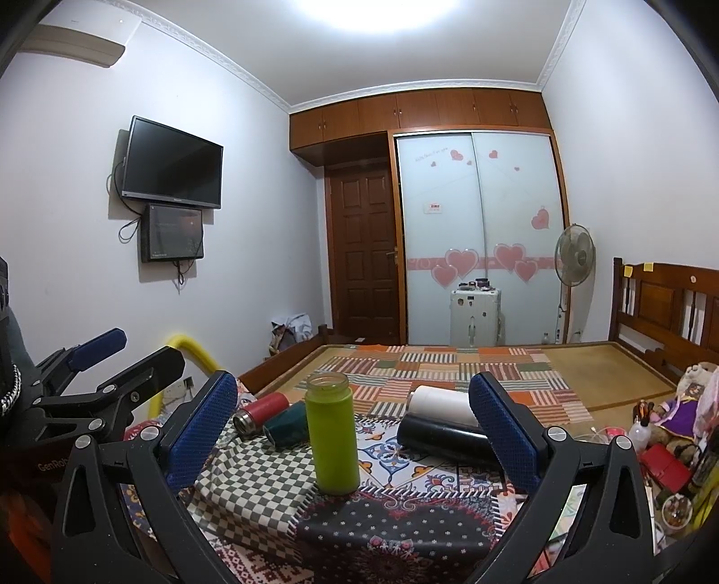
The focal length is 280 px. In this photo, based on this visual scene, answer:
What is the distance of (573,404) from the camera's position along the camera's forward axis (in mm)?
698

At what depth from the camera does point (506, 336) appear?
2.110 m

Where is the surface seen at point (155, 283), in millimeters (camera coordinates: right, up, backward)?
(-1012, 76, -1181)

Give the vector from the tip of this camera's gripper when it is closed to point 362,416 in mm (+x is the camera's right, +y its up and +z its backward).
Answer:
(24, -218, -430)

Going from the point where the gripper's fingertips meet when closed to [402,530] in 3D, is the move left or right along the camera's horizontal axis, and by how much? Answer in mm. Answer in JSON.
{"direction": "right", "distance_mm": 61}

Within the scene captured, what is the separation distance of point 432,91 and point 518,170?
3.485 feet

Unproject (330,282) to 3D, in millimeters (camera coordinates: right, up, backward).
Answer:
(-245, 182, -3225)

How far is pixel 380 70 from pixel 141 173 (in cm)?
202.6

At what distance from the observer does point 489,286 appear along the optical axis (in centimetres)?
191.0

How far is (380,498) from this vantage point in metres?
0.310

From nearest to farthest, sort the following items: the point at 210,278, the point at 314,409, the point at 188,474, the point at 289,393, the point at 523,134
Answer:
the point at 188,474, the point at 314,409, the point at 289,393, the point at 210,278, the point at 523,134

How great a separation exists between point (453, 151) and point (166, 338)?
8.305 feet

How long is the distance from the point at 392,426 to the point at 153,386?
0.494 metres

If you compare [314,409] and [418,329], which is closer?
[314,409]

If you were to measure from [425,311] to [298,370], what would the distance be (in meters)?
1.388

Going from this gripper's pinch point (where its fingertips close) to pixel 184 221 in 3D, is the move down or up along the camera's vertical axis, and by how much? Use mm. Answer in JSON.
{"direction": "up", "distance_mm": 452}

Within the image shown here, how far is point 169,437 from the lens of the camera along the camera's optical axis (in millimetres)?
69

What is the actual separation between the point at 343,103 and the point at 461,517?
2952 mm

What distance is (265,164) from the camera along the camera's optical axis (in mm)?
2114

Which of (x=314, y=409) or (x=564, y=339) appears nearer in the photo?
(x=314, y=409)

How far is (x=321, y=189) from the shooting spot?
309.4 cm

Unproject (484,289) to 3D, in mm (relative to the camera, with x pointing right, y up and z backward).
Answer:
(965, 61, -1856)

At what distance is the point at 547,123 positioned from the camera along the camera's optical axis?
1.667 metres

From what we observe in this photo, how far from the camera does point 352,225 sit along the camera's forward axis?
3.051 m

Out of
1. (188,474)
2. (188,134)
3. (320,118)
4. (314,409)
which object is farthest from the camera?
(320,118)

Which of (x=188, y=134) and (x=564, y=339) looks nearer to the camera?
(x=188, y=134)

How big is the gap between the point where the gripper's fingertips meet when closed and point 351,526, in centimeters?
28.0
